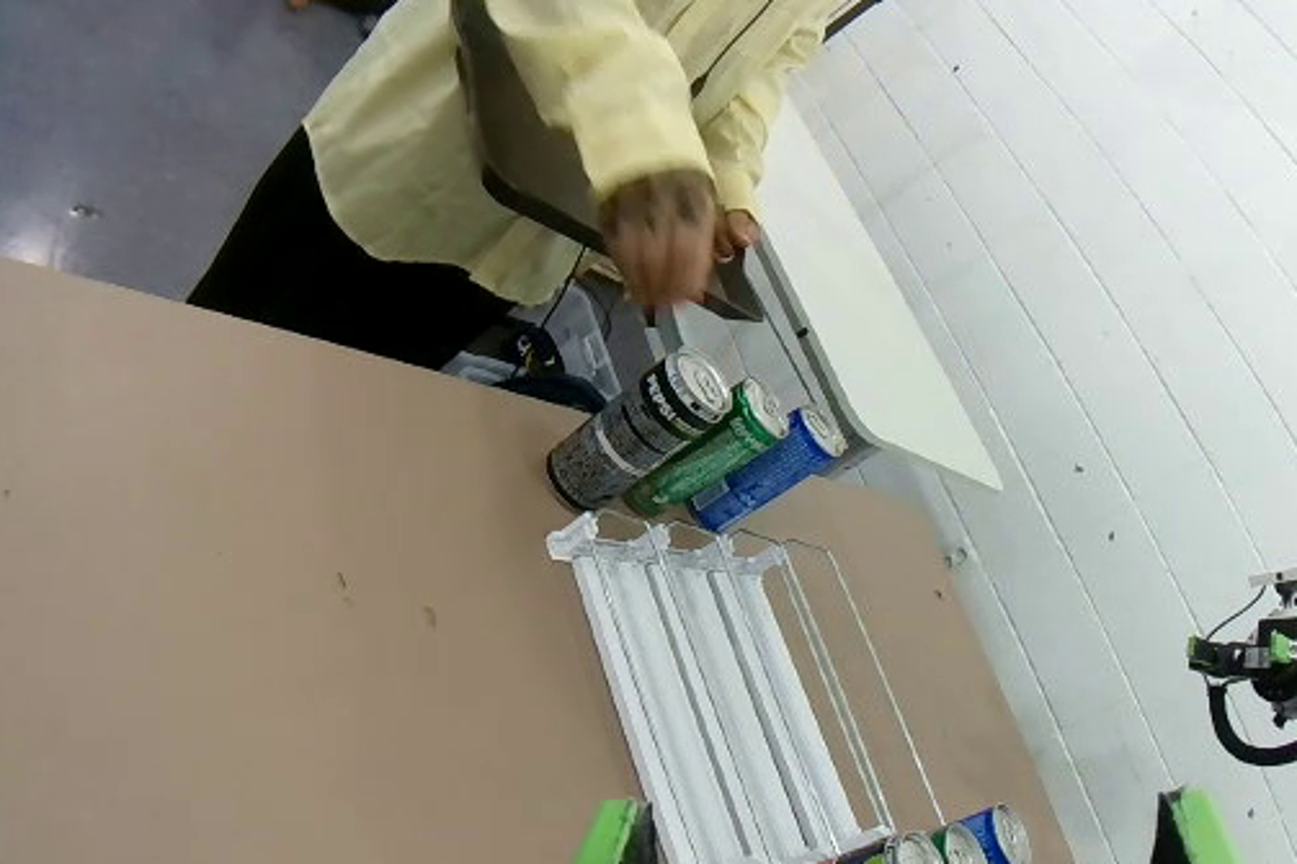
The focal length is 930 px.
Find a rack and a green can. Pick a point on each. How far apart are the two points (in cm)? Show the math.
Rack: pixel (707, 633), depth ≈ 70.2 cm
Green can: pixel (754, 421), depth ≈ 67.0 cm
Offset across the image ≈ 16.0 cm
Depth offset = 70.2 - 67.0 = 3.2 cm
Straight-line distance = √(offset across the image² + depth offset²) = √(16.0² + 3.2²) = 16.3 cm
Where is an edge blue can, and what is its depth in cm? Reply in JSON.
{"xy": [810, 447], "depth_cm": 73.3}
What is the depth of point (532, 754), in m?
0.517
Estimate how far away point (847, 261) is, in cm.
164.6
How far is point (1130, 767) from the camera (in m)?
1.847
